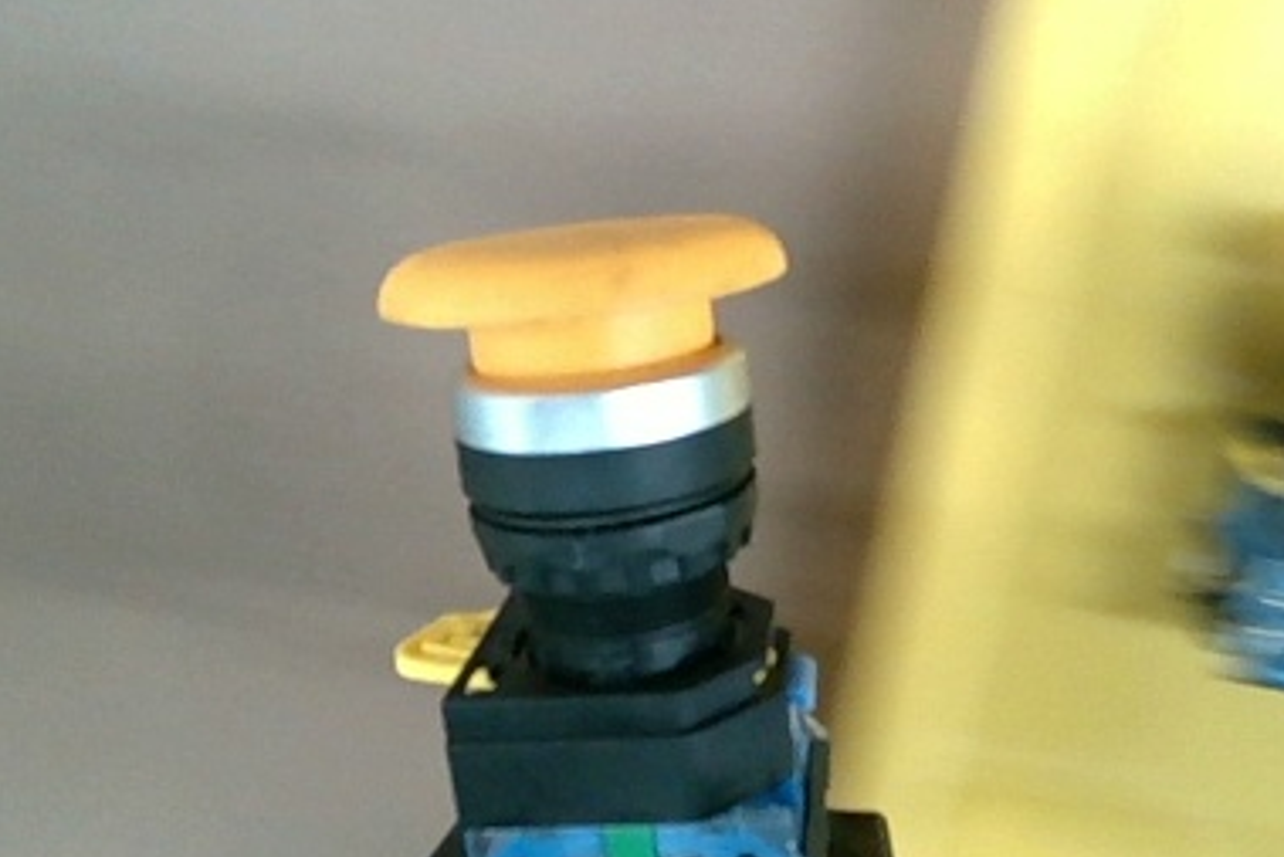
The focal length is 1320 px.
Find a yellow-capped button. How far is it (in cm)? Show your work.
Pixel: (567, 303)
Edges: (402, 322), (762, 282)
Size in pixels = sqrt((762 - 402)**2 + (322 - 282)**2) = 362 px
True size ~ 3.5 cm
Distance = focal length * true size / size in pixels = 1320 * 3.5 / 362 = 12.8 cm
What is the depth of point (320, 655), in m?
0.249
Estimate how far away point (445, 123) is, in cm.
21.5
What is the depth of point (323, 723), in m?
0.254
